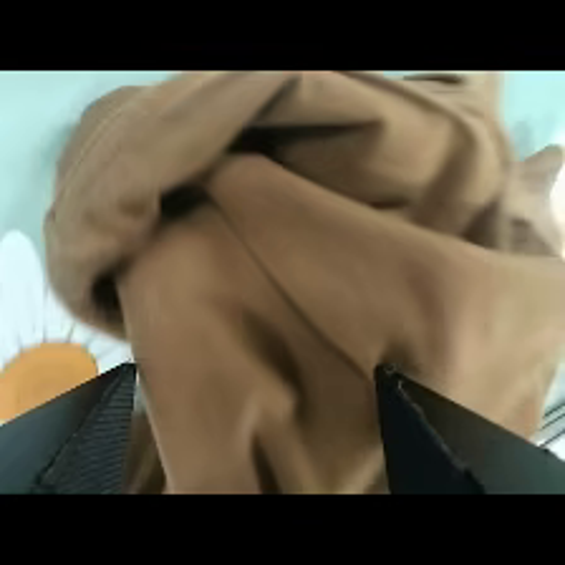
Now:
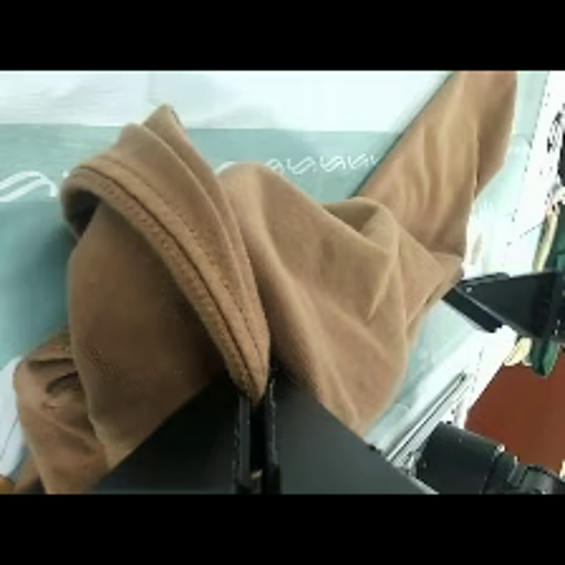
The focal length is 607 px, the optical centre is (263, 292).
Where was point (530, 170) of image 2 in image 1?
out of view
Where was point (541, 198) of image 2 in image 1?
out of view
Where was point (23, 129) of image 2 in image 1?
out of view
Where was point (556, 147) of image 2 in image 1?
out of view
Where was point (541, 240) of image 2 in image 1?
out of view
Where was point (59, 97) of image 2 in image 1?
out of view
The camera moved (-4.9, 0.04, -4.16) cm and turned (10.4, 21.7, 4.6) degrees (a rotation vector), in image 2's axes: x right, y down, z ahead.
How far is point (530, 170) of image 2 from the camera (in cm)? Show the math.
In image 1: out of view, so can't triangulate
Depth by eye ≈ 82.6 cm
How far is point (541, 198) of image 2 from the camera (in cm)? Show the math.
In image 1: out of view, so can't triangulate
Depth by eye ≈ 93.2 cm
